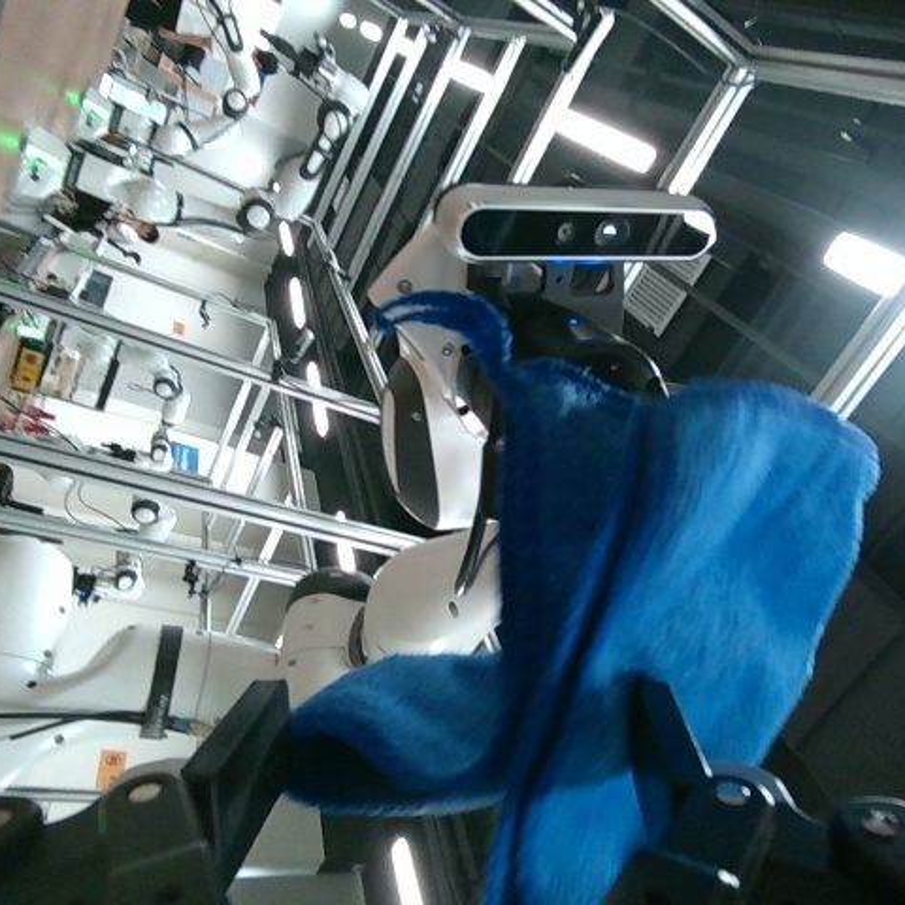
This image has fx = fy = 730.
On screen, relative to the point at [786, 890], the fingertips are higher.
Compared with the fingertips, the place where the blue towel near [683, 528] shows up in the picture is higher.
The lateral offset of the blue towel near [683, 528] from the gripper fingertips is 0.044 m to the right.
